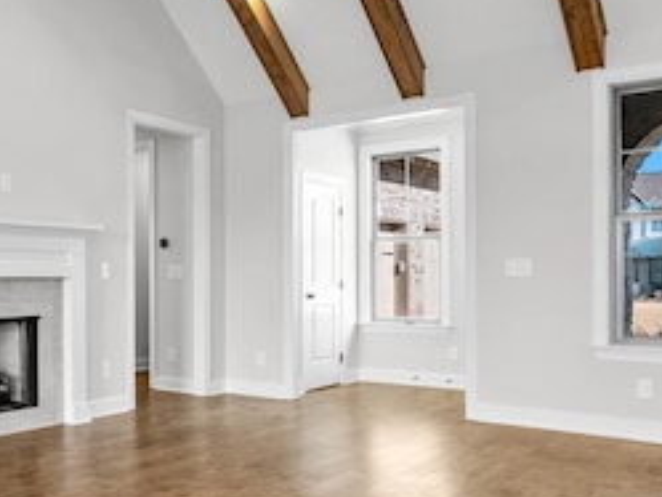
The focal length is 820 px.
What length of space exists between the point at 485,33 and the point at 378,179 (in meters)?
2.73

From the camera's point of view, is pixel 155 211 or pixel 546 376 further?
pixel 155 211

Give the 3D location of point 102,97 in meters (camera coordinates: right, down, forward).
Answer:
(-1.82, -1.21, 6.25)

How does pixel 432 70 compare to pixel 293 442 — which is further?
pixel 432 70

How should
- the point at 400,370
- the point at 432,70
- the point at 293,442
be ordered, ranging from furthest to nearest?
the point at 400,370 > the point at 432,70 > the point at 293,442

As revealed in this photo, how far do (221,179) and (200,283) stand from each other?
102 cm

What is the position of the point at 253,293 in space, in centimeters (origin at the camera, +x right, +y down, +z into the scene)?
(-75, 42, 754)

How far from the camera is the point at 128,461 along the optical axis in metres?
4.82

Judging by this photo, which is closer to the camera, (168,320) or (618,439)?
(618,439)

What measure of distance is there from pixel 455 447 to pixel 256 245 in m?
2.80

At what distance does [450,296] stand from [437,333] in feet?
1.32

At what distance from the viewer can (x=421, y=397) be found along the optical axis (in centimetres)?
777

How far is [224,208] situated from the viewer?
7744mm

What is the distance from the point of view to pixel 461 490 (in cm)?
454

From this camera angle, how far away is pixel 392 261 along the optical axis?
9.04 m

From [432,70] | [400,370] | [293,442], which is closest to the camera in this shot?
[293,442]

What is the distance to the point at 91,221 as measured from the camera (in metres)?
6.11

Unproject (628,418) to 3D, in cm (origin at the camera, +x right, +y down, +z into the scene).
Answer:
(197, 117, 618)

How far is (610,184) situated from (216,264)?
10.9 ft

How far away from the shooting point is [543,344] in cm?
644

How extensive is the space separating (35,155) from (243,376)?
3.00 meters

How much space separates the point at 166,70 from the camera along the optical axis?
695 cm

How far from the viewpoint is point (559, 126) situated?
6418mm
